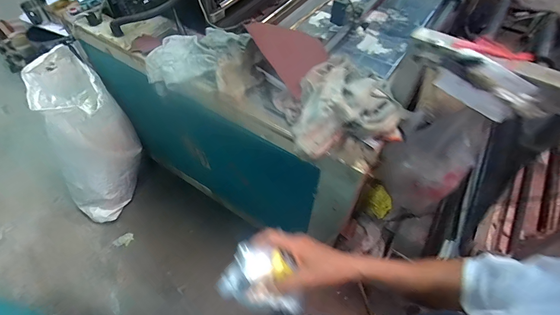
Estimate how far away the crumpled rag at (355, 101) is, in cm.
72.3
